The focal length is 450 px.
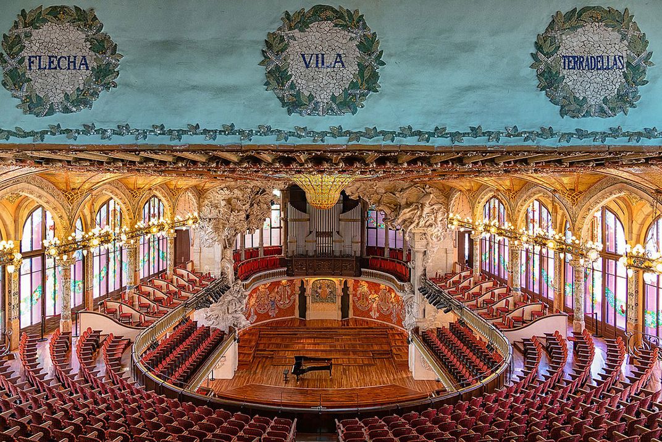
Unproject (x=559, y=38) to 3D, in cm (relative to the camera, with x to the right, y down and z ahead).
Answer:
(254, -202, 497)

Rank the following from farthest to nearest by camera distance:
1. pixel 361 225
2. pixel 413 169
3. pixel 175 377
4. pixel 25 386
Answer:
1. pixel 361 225
2. pixel 175 377
3. pixel 25 386
4. pixel 413 169

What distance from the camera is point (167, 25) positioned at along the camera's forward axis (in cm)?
495

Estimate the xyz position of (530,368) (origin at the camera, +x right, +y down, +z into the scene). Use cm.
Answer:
(608, 449, 1362)

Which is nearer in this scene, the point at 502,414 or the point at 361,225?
the point at 502,414

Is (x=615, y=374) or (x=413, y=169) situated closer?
(x=413, y=169)

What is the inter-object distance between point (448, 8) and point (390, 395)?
17278 millimetres

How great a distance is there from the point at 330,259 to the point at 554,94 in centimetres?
2227

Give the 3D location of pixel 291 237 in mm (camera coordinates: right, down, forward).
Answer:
(-2408, 1008, 27078)

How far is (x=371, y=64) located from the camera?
5.02 metres

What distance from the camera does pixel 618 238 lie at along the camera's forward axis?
18.0m

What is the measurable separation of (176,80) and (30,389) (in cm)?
1074

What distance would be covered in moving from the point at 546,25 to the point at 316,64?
2576mm

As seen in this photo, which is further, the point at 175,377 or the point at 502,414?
the point at 175,377

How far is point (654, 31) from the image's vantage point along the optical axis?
494 cm

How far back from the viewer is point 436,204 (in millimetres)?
19672

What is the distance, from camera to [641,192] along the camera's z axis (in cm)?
1322

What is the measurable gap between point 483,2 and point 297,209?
74.7 feet

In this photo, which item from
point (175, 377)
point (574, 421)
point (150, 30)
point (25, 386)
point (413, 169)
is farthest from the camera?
point (175, 377)

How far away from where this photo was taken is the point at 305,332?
27.2 metres

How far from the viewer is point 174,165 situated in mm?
6543

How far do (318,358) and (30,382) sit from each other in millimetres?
12140

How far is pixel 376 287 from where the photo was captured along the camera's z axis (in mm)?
28531
